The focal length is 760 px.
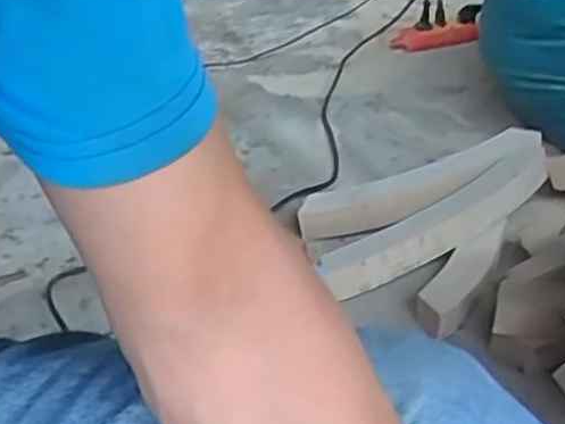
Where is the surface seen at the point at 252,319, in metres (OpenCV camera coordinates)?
(-0.011, 0.041, 0.290)

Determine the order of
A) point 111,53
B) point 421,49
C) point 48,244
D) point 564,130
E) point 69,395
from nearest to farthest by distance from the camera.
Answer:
point 111,53, point 69,395, point 48,244, point 564,130, point 421,49

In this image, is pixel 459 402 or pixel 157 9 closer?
pixel 157 9

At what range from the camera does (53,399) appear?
0.358 metres

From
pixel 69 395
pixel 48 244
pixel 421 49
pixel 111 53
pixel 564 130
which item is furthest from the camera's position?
pixel 421 49

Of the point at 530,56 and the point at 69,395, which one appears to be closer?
the point at 69,395

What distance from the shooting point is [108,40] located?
0.240 m

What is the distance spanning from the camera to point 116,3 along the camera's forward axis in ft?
0.781

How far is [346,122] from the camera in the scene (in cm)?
126.7

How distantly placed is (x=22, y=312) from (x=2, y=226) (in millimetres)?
181

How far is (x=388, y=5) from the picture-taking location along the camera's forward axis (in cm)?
161.5

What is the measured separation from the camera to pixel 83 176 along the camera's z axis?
252mm

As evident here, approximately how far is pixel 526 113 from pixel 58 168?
0.973 metres

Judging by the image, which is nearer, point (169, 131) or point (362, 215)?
point (169, 131)

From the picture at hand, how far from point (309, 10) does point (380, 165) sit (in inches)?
26.90

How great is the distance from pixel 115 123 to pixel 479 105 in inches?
44.54

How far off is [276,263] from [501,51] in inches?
38.11

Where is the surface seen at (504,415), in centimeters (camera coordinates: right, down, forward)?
(11.8, 10.8, 39.9)

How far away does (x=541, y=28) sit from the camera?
43.37 inches

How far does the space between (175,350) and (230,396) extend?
28mm

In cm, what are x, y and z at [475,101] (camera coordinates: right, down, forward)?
(32.9, -18.7, 130.5)

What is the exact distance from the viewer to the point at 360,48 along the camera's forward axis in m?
1.427

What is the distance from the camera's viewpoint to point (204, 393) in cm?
29.5
